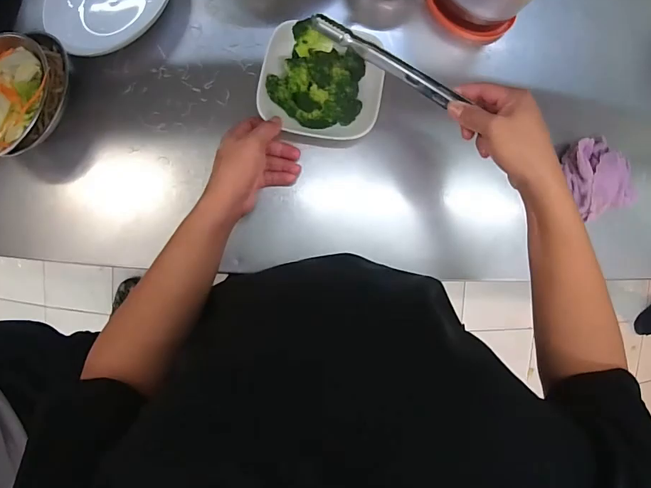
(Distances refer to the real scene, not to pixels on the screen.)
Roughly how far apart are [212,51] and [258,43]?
0.210ft

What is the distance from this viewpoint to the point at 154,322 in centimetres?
37.6

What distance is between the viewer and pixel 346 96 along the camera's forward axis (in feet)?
1.69

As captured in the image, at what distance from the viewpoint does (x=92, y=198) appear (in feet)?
1.75

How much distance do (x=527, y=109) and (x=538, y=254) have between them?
0.14 meters

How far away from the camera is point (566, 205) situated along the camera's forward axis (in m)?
0.35

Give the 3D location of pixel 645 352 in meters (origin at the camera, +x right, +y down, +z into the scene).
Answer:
(1.502, 0.539, 1.619)

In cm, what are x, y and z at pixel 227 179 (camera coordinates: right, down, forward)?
(-10.1, -6.5, 44.0)

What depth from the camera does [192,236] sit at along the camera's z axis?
42.7 centimetres

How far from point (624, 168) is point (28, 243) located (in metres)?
0.89

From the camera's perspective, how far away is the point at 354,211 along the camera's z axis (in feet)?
1.89

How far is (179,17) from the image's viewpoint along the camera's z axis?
21.03 inches

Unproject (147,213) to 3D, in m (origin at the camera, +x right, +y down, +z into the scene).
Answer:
(-0.236, -0.039, 0.541)

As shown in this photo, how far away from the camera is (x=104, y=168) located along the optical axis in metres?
0.53

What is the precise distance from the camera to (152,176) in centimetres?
53.8

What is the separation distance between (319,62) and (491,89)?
22.2 cm
